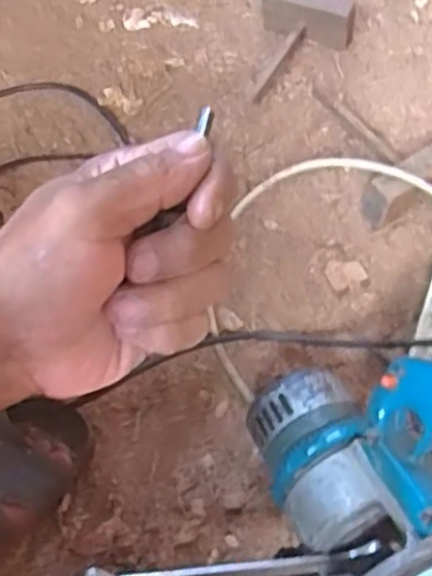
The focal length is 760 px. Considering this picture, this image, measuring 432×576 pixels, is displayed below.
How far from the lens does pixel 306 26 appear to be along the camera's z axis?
106.3cm

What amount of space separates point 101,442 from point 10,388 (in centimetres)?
52.4

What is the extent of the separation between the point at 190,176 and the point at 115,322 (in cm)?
6.8

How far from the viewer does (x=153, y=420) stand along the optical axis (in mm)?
832

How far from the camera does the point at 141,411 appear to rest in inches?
32.73

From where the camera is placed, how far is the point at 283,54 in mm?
1061

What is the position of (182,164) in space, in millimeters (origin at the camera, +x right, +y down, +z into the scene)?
(-14, -50, 299)

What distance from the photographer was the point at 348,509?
0.660m

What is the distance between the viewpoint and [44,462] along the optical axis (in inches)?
30.93

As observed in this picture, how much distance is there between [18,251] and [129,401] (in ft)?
1.855

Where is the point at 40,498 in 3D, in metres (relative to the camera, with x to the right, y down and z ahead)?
(-0.174, 0.204, 0.774)

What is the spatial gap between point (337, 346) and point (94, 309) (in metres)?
0.558

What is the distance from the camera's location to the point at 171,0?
1.135 meters

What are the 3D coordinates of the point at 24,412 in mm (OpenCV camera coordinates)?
(-202, 127, 809)

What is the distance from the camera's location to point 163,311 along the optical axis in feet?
1.029

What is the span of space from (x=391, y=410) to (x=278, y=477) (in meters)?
0.118

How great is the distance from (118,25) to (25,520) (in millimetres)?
704

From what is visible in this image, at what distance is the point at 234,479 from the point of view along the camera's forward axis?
78.2cm
